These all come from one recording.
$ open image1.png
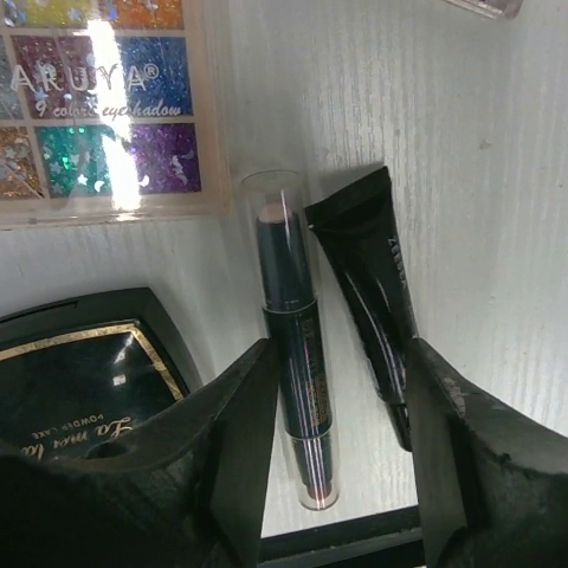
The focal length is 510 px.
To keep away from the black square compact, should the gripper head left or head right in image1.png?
right
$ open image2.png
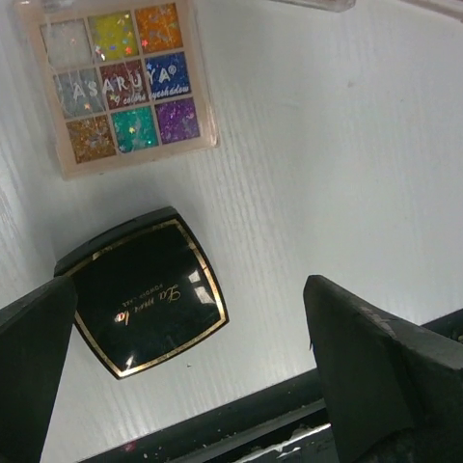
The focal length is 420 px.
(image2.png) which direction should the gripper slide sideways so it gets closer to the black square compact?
left
